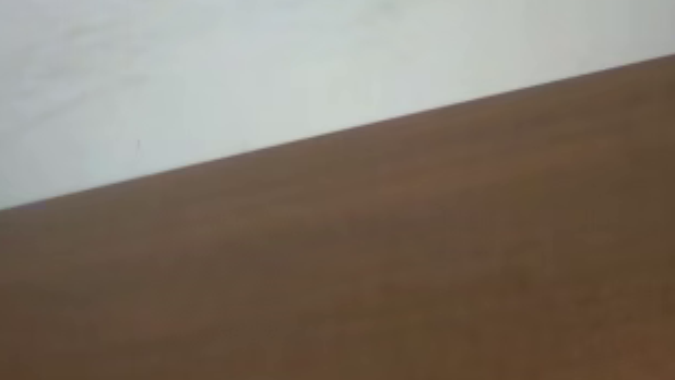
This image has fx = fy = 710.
Between the surface at column 442, row 125 and the surface at column 516, row 359, the lens is nearest to the surface at column 516, row 359.
The camera is separated from the surface at column 27, row 219 by 0.713 m.
Relative to the camera, the surface at column 243, row 289 sits at a depth of 0.477 m.
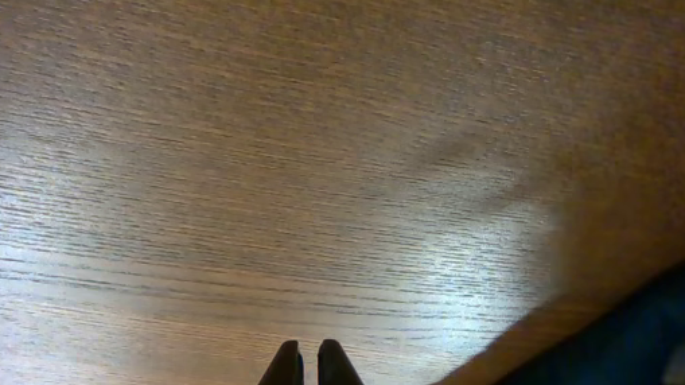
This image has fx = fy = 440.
Between the surface at column 498, row 107 and the surface at column 435, row 277, the lens is nearest to the surface at column 498, row 107.
The camera is separated from the surface at column 111, row 259 by 0.181 m.
Relative to the camera, the surface at column 174, row 78 sits at a depth of 0.142 m.
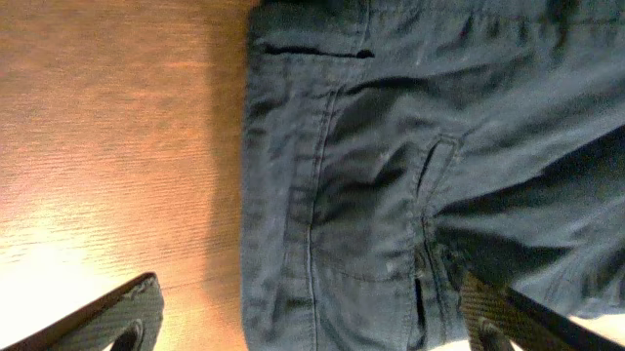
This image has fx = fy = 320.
Between the surface at column 321, row 296 and the surface at column 215, row 27, the lens is nearest to the surface at column 215, row 27.
The camera is separated from the surface at column 561, row 175 by 0.215 m.
Relative to the camera, the surface at column 523, row 319 sits at a depth of 0.068 m.
